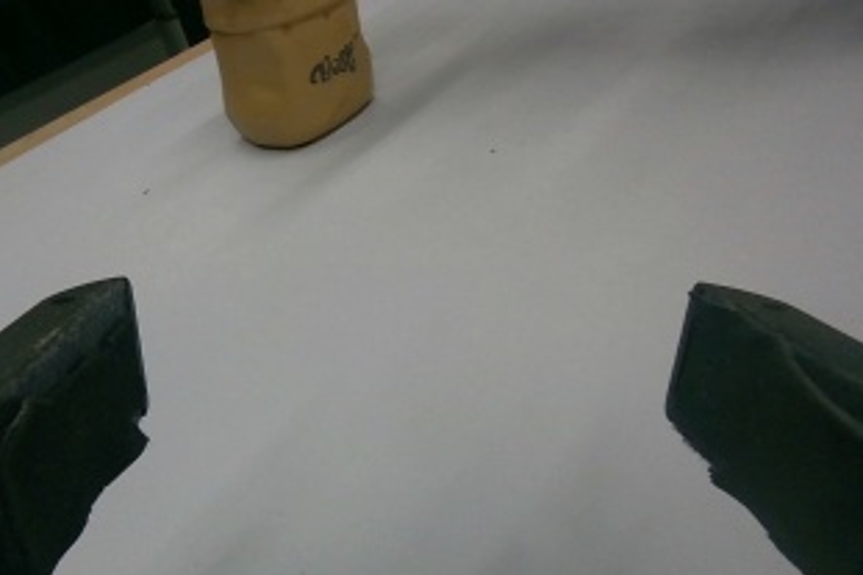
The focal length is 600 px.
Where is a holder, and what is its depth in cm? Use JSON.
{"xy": [289, 70], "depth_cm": 29.1}
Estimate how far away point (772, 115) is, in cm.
25.2
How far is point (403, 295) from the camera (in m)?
0.215
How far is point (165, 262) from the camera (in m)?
0.264
